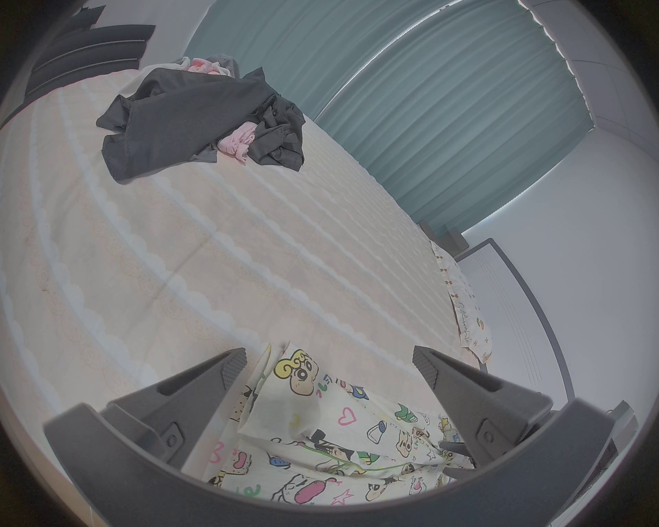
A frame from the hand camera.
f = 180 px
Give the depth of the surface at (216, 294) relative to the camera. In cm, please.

15.6 cm.

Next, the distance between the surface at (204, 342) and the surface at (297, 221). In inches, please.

9.1 in.

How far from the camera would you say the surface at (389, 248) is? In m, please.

0.537 m.

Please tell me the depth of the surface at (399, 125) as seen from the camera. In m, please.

1.081 m.

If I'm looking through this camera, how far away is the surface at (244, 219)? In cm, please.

22.7 cm.

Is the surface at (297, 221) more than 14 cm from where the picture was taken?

Yep.

